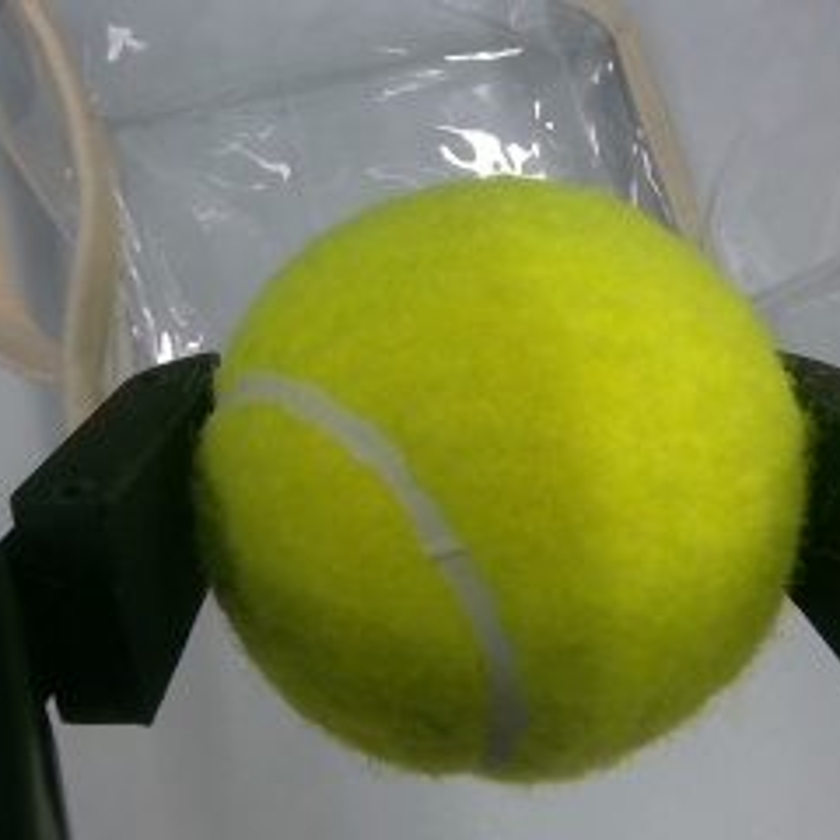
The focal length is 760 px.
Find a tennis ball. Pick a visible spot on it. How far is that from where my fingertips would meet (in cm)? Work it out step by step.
Where the fingertips would meet: pixel (489, 463), depth ≈ 11.2 cm
Tennis ball: pixel (505, 442), depth ≈ 6.9 cm
Forward = object depth - fingertip depth = 6.9 - 11.2 = -4.3 cm
Right of the fingertips ≈ -0.2 cm
Down from the fingertips ≈ -0.4 cm
Straight-line distance = √(forward² + right² + down²) = √((-4.3)² + (-0.2)² + (-0.4)²) = 4.3 cm
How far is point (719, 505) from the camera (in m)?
0.07
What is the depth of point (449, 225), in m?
0.08
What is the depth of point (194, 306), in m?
0.32
